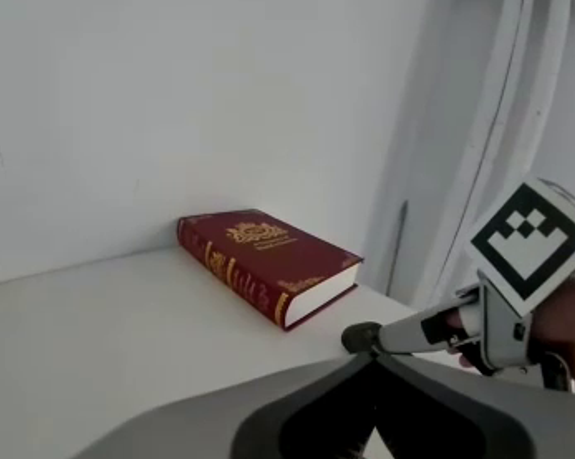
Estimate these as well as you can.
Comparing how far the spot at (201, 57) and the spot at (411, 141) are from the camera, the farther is the spot at (411, 141).
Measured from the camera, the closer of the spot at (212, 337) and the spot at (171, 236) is the spot at (212, 337).
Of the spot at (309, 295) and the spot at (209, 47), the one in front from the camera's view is the spot at (309, 295).
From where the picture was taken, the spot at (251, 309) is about 32.8 cm away.
